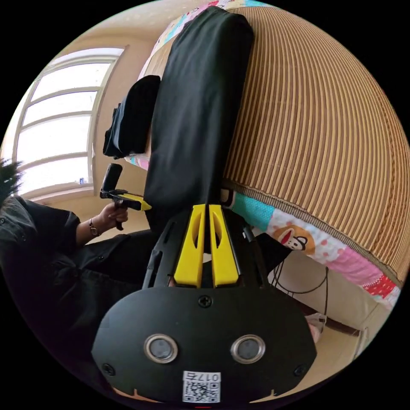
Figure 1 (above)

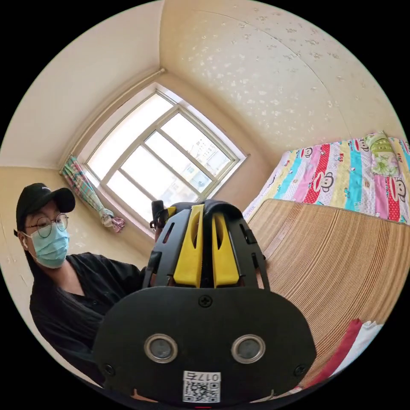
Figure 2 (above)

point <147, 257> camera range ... 145.4 centimeters
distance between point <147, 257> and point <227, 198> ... 134.1 centimeters
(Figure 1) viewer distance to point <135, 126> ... 29.3 centimeters
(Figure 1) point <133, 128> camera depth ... 29.5 centimeters
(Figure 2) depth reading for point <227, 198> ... 151.6 centimeters
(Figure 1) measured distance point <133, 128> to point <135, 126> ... 0.7 centimeters
